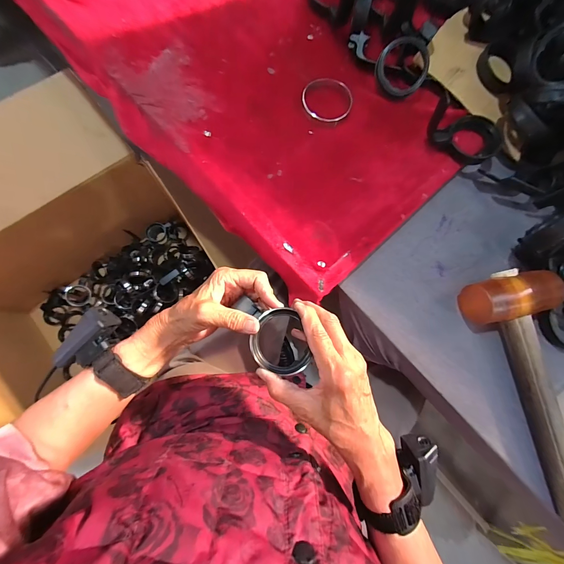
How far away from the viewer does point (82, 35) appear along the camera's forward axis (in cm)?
40.7

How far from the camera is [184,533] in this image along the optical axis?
17.8cm

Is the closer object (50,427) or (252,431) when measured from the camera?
(50,427)

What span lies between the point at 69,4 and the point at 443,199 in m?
0.616

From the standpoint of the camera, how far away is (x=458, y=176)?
422 millimetres

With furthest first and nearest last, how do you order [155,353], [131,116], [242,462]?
[131,116] → [155,353] → [242,462]

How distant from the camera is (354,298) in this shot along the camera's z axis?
38.1 cm

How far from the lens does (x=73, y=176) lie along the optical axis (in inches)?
30.76

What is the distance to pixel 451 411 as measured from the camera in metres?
0.373

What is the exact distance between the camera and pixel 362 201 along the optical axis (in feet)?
1.295

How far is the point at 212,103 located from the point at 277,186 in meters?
0.153

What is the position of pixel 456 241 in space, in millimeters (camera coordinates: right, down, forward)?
(252, -59, 409)

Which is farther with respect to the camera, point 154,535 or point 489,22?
point 489,22

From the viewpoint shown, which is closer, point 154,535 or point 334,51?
point 154,535

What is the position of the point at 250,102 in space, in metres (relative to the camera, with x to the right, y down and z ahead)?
(-0.044, -0.258, 0.406)

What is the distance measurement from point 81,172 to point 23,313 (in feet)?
1.841

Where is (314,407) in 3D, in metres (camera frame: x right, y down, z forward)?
(0.032, 0.120, 0.272)

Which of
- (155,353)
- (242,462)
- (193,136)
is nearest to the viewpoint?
(242,462)

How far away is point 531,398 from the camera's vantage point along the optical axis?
35.2 centimetres

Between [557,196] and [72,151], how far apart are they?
103.1 cm

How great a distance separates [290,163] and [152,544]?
1.319ft

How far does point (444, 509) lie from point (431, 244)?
1.192m

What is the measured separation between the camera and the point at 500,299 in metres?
0.338
